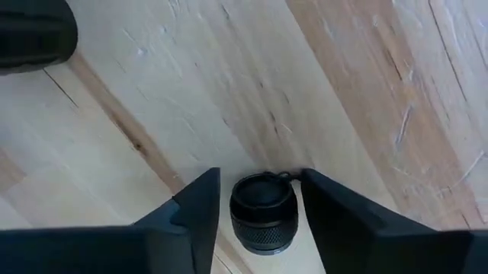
Q1. Sideways move to line up with the black ribbed cap, please. Tell me briefly.
A1. It comes to 2 mm to the left.

Q2. What distance is the black ribbed cap from the camera at? Tell me briefly.
A2. It's 105 mm away.

